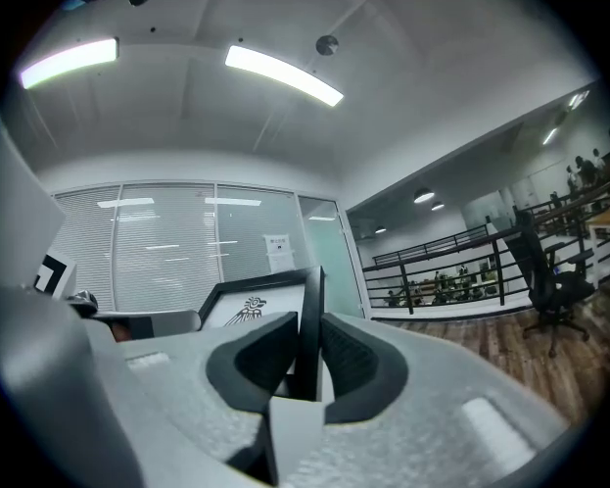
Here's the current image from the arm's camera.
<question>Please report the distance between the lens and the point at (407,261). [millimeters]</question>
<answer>2141 millimeters</answer>
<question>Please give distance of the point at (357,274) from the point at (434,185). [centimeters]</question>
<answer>500.8 centimeters</answer>
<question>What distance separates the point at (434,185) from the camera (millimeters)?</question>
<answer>4284 millimeters</answer>
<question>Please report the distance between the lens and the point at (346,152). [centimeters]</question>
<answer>276.9 centimeters</answer>
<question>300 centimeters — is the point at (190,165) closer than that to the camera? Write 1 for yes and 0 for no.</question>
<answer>1</answer>
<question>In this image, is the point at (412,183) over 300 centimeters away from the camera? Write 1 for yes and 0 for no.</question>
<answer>1</answer>
